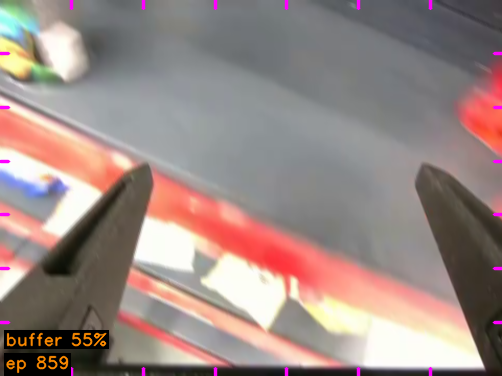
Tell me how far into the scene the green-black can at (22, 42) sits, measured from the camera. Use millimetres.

237

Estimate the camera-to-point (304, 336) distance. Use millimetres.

646

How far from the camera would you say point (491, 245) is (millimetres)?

86

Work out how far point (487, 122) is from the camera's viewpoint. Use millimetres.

333

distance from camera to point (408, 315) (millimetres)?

268

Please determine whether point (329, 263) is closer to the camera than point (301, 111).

yes

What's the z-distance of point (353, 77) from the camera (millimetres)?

365

